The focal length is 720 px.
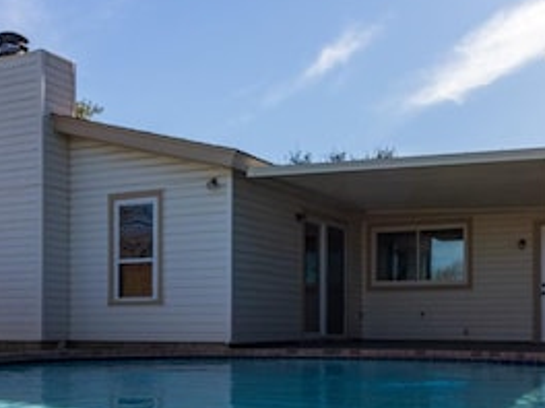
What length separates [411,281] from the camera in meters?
13.0

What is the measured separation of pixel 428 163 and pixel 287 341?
4.08 metres

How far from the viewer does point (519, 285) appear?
1217 cm

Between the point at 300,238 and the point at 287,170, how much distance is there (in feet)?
7.89

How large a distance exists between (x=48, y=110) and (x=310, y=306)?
522cm

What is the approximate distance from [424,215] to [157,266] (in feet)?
16.5

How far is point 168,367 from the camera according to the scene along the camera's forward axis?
29.0 ft

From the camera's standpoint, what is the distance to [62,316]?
11.2 m

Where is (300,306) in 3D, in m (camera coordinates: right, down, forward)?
(0.47, 1.72, 11.86)

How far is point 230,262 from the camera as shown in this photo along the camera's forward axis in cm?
998

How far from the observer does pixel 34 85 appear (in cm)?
1130

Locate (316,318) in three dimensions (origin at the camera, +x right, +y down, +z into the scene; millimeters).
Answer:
(775, 2014, 12366)

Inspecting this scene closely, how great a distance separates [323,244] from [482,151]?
14.5ft

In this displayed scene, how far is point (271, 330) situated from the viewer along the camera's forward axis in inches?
433

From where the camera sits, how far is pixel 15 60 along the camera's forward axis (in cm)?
1153

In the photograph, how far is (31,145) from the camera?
36.7ft

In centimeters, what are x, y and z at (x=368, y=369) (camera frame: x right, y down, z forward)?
(114, 197, 830)

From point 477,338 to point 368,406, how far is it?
24.8 feet
